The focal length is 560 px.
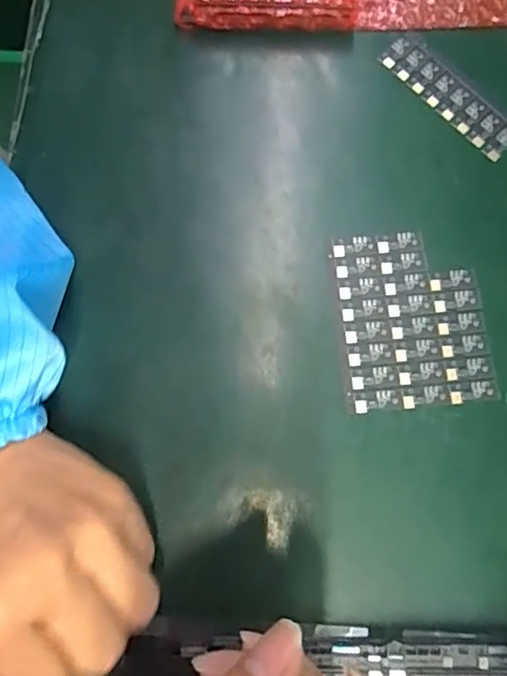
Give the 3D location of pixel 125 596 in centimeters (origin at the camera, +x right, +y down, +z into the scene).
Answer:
(-5.0, 9.8, 23.0)

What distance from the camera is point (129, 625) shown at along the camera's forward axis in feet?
0.75

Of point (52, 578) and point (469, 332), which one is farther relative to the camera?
point (469, 332)

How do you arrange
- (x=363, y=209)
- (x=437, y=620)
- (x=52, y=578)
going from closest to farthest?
(x=52, y=578) < (x=437, y=620) < (x=363, y=209)

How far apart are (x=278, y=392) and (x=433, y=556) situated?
0.11m

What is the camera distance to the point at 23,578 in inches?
8.10

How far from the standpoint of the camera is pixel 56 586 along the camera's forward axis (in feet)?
0.69

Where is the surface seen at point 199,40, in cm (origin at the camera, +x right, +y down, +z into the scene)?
(-3.3, -18.4, 33.1)

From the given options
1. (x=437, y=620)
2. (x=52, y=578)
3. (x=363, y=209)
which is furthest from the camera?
(x=363, y=209)

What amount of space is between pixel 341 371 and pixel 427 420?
0.163 feet

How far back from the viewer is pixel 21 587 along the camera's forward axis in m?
0.20

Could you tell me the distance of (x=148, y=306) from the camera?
0.30 metres

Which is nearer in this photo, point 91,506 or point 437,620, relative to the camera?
point 91,506

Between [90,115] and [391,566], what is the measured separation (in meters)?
0.29

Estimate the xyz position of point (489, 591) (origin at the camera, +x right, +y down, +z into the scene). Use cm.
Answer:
(11.1, 11.8, 28.1)

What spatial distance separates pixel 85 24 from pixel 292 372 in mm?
246

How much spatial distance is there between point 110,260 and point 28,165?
0.249ft

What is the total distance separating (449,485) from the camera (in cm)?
29.0

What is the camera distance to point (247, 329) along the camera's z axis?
303 millimetres

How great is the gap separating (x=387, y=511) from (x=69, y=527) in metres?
0.15

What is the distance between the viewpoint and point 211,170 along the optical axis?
1.034 feet

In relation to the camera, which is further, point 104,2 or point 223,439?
point 104,2

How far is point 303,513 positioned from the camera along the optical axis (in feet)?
0.95
